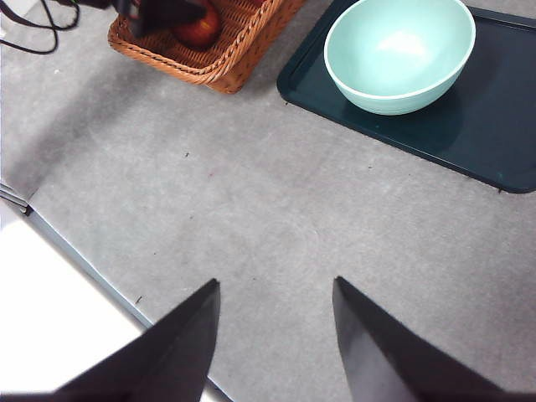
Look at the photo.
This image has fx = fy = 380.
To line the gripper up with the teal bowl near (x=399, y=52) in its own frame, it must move 72 mm up.
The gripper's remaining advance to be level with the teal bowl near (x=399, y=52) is 290 mm.
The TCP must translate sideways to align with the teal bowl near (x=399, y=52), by 121 mm to the right.
